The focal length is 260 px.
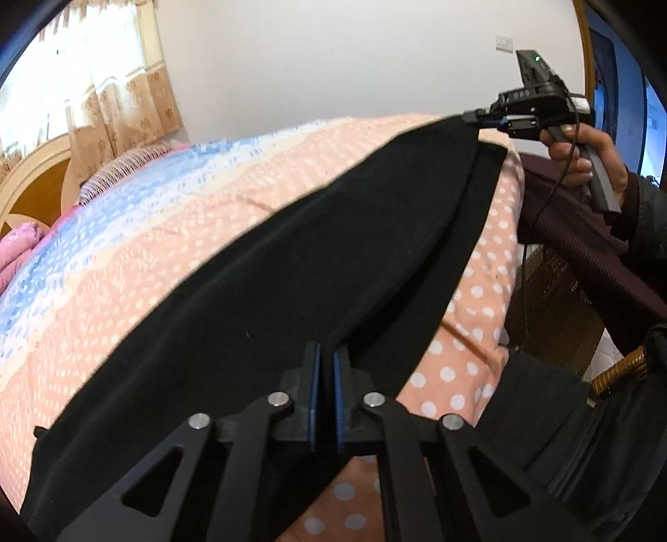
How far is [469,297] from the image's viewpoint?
0.166 metres

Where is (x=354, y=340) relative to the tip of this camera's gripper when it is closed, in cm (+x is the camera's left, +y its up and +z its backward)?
(-1.6, 0.4, -0.9)

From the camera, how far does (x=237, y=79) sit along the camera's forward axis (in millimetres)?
1297

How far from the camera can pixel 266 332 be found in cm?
13.6

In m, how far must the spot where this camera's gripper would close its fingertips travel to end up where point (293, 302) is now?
0.035

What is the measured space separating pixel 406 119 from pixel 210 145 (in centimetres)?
77.6

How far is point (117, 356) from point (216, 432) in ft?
0.413

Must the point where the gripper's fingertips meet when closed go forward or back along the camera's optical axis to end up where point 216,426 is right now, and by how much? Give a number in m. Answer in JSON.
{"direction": "back", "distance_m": 0.064}

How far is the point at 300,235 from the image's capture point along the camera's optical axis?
18.0 cm

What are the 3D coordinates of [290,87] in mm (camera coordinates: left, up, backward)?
(215, 1211, -1211)

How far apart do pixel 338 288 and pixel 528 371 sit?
0.219 meters

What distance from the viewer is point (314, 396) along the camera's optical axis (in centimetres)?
8.0

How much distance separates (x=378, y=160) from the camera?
0.253m

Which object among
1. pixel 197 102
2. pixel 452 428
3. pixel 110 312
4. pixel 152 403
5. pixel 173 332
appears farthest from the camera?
pixel 197 102

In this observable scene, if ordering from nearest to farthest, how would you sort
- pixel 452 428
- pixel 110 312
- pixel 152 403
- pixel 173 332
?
1. pixel 452 428
2. pixel 152 403
3. pixel 173 332
4. pixel 110 312

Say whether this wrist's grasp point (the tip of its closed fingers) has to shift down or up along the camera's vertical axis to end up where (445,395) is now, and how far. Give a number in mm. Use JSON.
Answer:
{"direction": "down", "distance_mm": 29}

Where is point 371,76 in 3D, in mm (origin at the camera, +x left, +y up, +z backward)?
(-227, 1047, -951)

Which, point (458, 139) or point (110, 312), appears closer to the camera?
point (110, 312)

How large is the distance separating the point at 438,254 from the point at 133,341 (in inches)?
9.03

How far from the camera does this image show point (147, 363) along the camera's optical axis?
0.116m

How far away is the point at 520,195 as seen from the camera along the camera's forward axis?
0.255 meters

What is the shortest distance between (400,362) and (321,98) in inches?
60.40

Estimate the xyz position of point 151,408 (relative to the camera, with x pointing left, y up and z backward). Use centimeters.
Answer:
(9.4, -6.7, -10.2)

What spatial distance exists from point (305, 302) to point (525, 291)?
0.565m

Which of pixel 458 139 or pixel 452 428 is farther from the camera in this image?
pixel 458 139

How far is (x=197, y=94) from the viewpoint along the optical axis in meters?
1.388

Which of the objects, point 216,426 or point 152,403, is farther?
point 152,403
